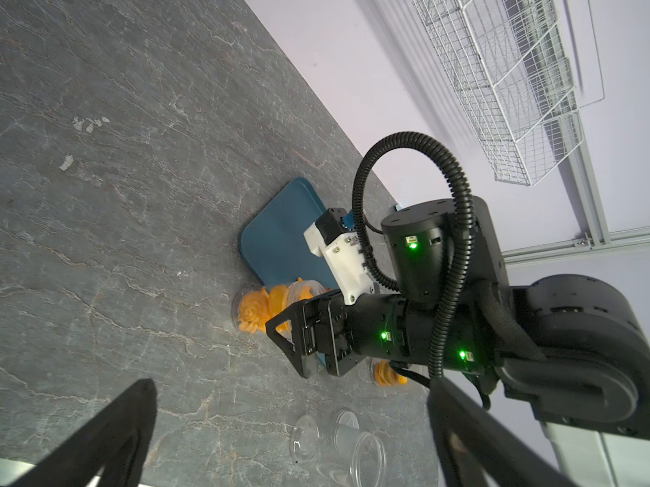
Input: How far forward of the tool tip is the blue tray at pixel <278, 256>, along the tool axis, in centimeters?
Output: 33.0 centimeters from the fingertips.
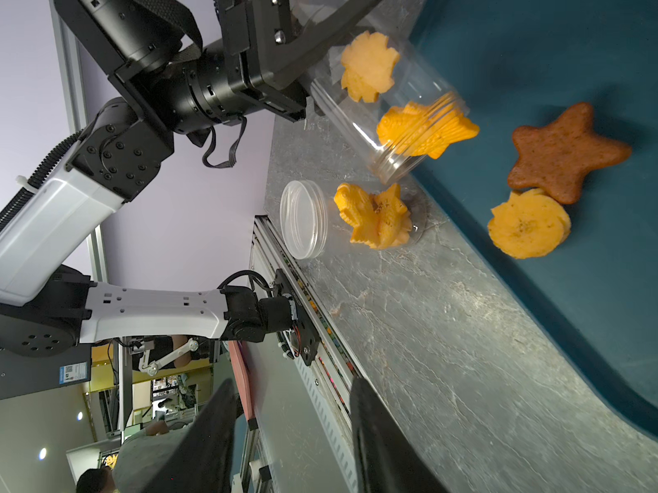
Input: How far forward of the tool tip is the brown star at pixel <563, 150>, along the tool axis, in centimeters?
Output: 9.7 centimeters from the fingertips.
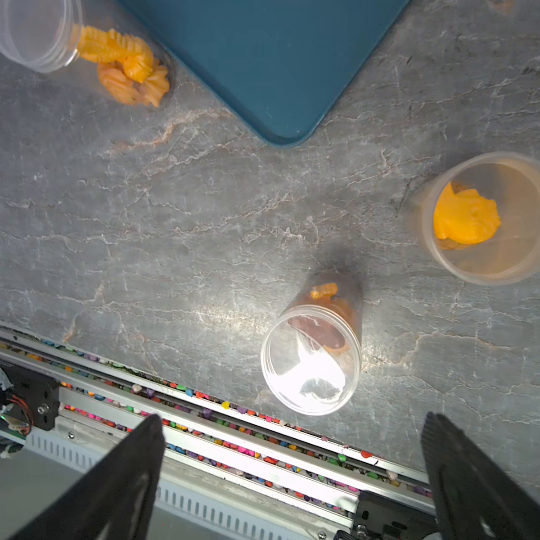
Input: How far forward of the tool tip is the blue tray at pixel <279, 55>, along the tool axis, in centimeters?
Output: 27.0 centimeters from the fingertips.
